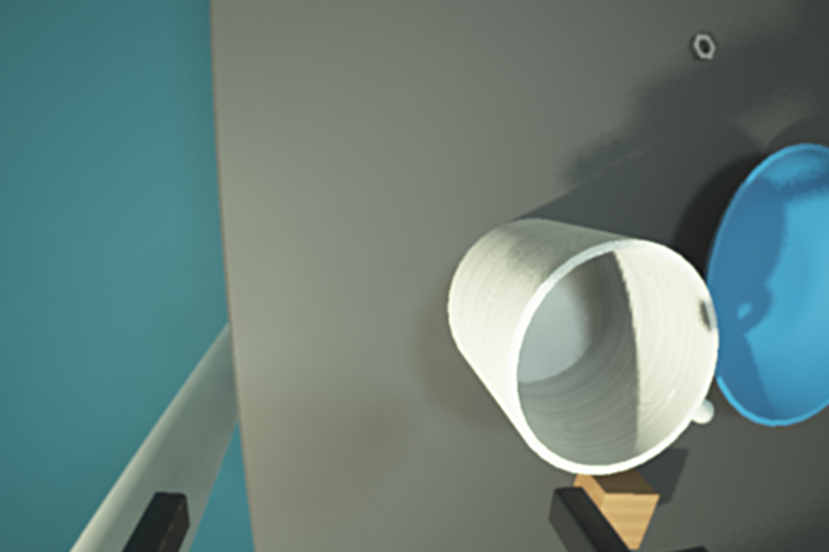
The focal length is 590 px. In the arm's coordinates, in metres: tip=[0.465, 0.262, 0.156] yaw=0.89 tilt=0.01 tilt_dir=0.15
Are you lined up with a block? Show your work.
Block: at (622, 500)
Spot straight below the gripper: (350, 337)
Offset right in the image: about 0.142 m
Offset up in the image: about -0.082 m
Image right, in the arm's axes = (cos(yaw), sin(yaw)) = (cos(0.89), sin(0.89)) = (0.629, 0.777)
Image up, in the arm's axes = (-sin(yaw), cos(yaw)) = (-0.777, 0.629)
Move = offset right * image right + offset up * image up = 0.142 * (0.629, 0.777) + (-0.082) * (-0.777, 0.629) = (0.153, 0.059) m
Goal = tip + move = (0.465, 0.262) + (0.153, 0.059) = (0.618, 0.321) m
Length of the move = sqrt(0.153^2 + 0.059^2) = 0.164 m
Lined up (within 0.02 m)? 0.164 >= 0.02, so no
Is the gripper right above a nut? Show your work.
Nut: at (704, 43)
Spot straight below the gripper: (350, 337)
Offset right in the image: about 0.193 m
Offset up in the image: about 0.160 m
Image right, in the arm's axes = (cos(yaw), sin(yaw)) = (cos(0.89), sin(0.89)) = (0.629, 0.777)
Image up, in the arm's axes = (-sin(yaw), cos(yaw)) = (-0.777, 0.629)
Move = offset right * image right + offset up * image up = 0.193 * (0.629, 0.777) + 0.160 * (-0.777, 0.629) = (-0.003, 0.251) m
Goal = tip + move = (0.465, 0.262) + (-0.003, 0.251) = (0.462, 0.513) m
Length of the move = sqrt((-0.003)^2 + 0.251^2) = 0.251 m
Lined up (within 0.02 m)? 0.251 >= 0.02, so no
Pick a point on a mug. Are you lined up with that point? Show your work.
Mug: at (587, 341)
Spot straight below the gripper: (350, 337)
Offset right in the image: about 0.122 m
Offset up in the image: about -0.003 m
Image right, in the arm's axes = (cos(yaw), sin(yaw)) = (cos(0.89), sin(0.89)) = (0.629, 0.777)
Image up, in the arm's axes = (-sin(yaw), cos(yaw)) = (-0.777, 0.629)
Move = offset right * image right + offset up * image up = 0.122 * (0.629, 0.777) + (-0.003) * (-0.777, 0.629) = (0.079, 0.093) m
Goal = tip + move = (0.465, 0.262) + (0.079, 0.093) = (0.544, 0.355) m
Length of the move = sqrt(0.079^2 + 0.093^2) = 0.122 m
Lined up (within 0.02 m)? 0.122 >= 0.02, so no
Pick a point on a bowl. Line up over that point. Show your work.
Bowl: at (795, 284)
Spot straight below the gripper: (350, 337)
Offset right in the image: about 0.271 m
Offset up in the image: about 0.028 m
Image right, in the arm's axes = (cos(yaw), sin(yaw)) = (cos(0.89), sin(0.89)) = (0.629, 0.777)
Image up, in the arm's axes = (-sin(yaw), cos(yaw)) = (-0.777, 0.629)
Move = offset right * image right + offset up * image up = 0.271 * (0.629, 0.777) + 0.028 * (-0.777, 0.629) = (0.149, 0.228) m
Goal = tip + move = (0.465, 0.262) + (0.149, 0.228) = (0.614, 0.490) m
Length of the move = sqrt(0.149^2 + 0.228^2) = 0.272 m
Lined up to begin with (within 0.02 m)? 0.272 >= 0.02, so no
